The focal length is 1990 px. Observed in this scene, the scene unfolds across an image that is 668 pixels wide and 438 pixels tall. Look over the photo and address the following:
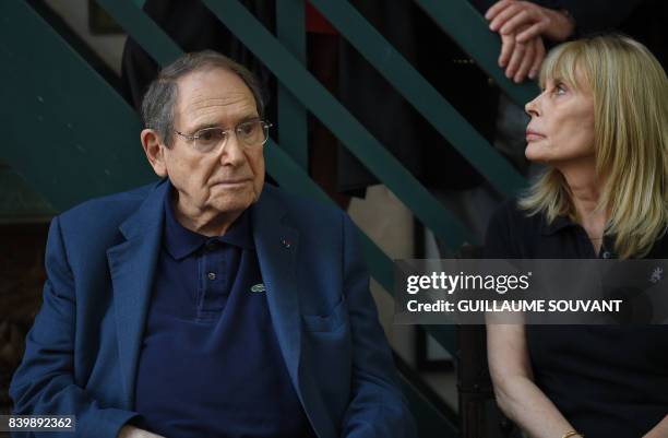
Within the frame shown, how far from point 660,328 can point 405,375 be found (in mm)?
2101

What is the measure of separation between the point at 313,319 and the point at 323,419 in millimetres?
267

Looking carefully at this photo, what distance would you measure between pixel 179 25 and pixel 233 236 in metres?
1.42

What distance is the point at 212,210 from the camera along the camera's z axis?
4664 mm

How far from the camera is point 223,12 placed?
5504 millimetres

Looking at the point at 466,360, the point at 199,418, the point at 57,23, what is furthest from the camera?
the point at 57,23

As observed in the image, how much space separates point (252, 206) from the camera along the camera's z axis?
483 centimetres

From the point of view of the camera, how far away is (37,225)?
29.5 ft

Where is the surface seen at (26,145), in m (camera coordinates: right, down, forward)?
(-0.85, -0.20, 5.50)

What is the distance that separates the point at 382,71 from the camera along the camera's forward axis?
5684 mm

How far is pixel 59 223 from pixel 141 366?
1.43ft

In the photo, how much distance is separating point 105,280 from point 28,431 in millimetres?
407

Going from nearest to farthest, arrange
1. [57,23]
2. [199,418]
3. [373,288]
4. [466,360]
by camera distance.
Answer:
1. [199,418]
2. [466,360]
3. [57,23]
4. [373,288]

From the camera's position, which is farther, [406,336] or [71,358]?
[406,336]

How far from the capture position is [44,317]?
14.9 feet

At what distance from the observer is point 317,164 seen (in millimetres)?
6543

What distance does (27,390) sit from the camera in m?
4.43

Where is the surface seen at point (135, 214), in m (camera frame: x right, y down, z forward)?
(-0.47, -0.01, 4.76)

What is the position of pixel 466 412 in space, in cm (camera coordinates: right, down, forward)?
(35, 51, 530)

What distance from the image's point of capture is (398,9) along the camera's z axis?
19.8ft

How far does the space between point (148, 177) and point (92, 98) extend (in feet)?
0.92

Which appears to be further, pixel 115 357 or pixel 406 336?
pixel 406 336
